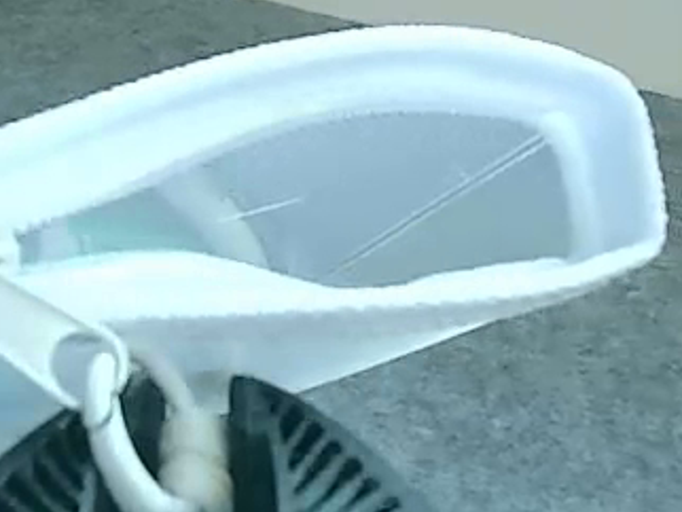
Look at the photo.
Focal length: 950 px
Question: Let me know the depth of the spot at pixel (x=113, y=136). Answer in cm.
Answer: 11.8 cm

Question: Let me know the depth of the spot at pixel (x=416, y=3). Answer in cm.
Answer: 51.9 cm

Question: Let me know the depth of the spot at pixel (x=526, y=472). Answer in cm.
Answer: 30.9 cm

